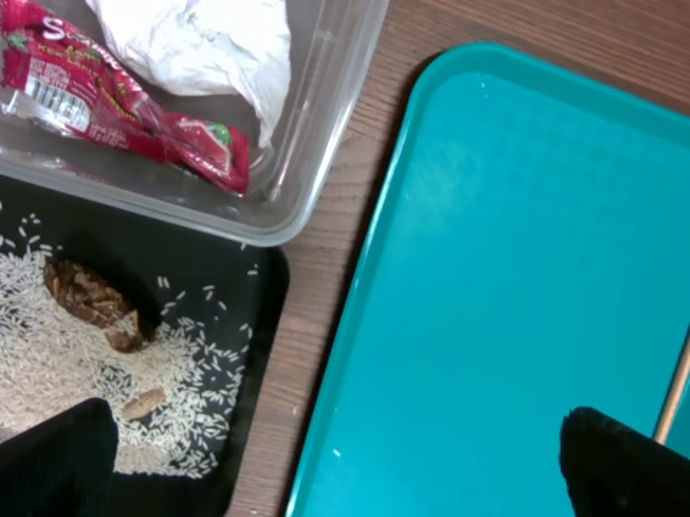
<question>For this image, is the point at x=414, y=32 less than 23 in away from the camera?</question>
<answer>Yes.</answer>
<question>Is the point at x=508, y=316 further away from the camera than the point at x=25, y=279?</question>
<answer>Yes.</answer>
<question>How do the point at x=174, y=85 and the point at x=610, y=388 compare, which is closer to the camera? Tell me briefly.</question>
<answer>It looks like the point at x=174, y=85 is nearer.</answer>
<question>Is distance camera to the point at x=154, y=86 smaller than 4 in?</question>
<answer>No.</answer>
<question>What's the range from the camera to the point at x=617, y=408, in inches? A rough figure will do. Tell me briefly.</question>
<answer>It's 14 in away.</answer>
